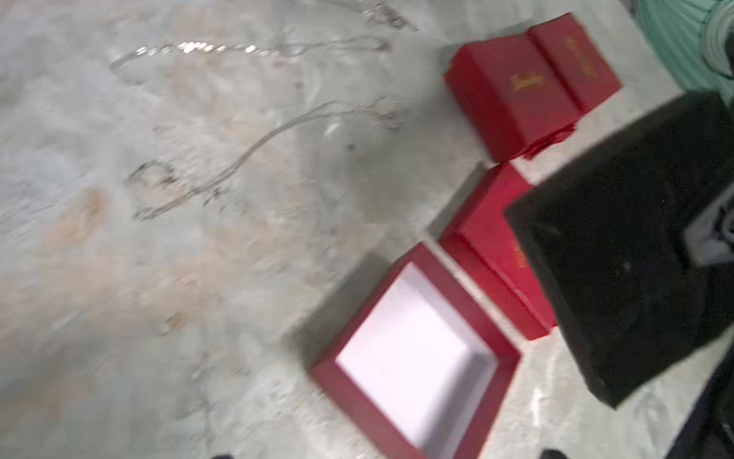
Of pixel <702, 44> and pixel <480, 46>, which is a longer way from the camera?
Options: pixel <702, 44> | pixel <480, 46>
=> pixel <702, 44>
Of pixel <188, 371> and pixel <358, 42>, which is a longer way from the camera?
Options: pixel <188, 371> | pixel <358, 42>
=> pixel <358, 42>
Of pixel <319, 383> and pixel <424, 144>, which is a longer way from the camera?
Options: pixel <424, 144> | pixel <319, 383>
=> pixel <424, 144>
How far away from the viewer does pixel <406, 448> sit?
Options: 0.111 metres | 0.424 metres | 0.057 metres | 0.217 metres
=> 0.217 metres
